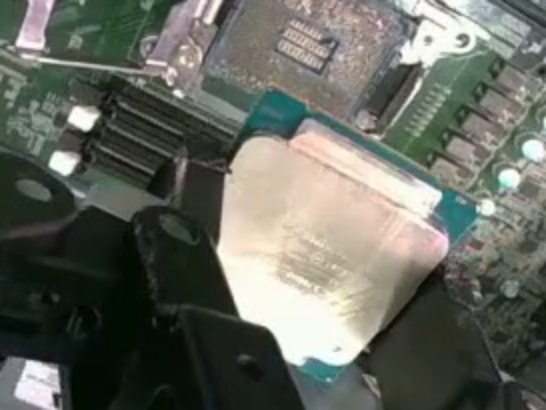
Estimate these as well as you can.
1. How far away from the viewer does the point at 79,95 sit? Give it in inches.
approximately 11.2 inches
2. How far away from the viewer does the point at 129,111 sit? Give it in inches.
approximately 11.8 inches
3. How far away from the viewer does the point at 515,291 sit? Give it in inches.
approximately 13.3 inches
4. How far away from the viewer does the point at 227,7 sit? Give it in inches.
approximately 10.9 inches
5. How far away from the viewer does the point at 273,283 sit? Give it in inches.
approximately 5.8 inches
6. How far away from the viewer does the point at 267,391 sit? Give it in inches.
approximately 3.2 inches
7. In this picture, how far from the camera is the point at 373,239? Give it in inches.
approximately 5.6 inches
